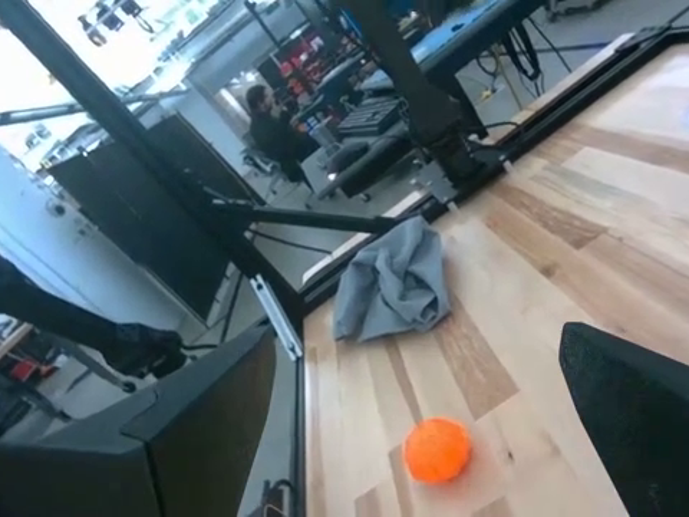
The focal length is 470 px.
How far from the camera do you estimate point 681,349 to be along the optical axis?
12.45 inches

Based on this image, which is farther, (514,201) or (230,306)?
(230,306)

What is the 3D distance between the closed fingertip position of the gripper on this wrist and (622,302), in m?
0.353

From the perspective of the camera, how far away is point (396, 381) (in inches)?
19.91

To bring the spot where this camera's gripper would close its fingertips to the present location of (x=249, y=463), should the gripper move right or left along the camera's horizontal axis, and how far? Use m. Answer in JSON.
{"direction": "left", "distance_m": 0.036}

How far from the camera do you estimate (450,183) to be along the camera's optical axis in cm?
76.2

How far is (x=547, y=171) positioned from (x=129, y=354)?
72.8 centimetres

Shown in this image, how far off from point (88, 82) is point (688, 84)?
78.9 cm

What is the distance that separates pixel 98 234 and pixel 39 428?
1.617 meters

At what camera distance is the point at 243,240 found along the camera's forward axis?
741 millimetres

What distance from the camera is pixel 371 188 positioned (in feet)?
3.786

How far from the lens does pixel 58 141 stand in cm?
434.4

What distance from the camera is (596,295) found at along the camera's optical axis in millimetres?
409

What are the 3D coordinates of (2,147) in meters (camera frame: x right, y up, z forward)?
(-2.768, 0.902, 3.929)

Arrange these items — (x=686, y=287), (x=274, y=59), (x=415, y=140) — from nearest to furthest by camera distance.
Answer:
(x=686, y=287) < (x=415, y=140) < (x=274, y=59)

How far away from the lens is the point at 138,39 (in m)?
4.802

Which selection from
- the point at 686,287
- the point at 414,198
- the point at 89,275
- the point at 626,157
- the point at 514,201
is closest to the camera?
the point at 686,287

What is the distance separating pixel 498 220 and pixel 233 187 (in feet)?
16.019

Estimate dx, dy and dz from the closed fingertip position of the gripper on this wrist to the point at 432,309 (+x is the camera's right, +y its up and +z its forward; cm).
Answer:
(8.5, -4.0, 42.4)

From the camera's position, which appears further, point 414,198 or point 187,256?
point 187,256

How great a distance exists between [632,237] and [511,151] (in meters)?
0.332

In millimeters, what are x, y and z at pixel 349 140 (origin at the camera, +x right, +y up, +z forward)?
(17, 341, 1346)

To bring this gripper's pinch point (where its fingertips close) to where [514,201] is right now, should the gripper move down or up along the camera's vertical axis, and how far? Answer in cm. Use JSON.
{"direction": "up", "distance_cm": 9.8}

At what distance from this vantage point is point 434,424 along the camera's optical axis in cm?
37.7

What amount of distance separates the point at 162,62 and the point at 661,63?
5.109 metres

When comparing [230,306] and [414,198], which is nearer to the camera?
[414,198]

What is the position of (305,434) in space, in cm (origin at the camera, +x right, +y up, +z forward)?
(-4.5, -20.4, 54.2)
